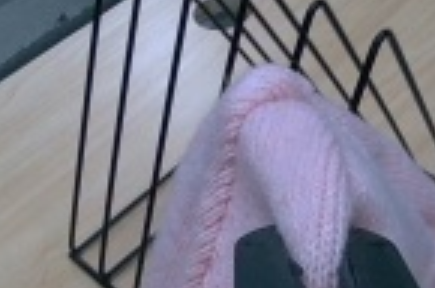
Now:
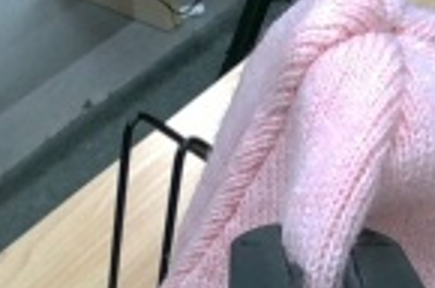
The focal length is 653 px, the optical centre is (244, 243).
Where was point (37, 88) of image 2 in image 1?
[12, 0]
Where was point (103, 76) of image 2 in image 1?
out of view
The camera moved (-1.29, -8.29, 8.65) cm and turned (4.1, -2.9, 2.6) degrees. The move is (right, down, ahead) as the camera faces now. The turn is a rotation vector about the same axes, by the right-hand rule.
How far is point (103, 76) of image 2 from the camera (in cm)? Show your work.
In image 1: out of view, so can't triangulate
Depth ~ 159.6 cm
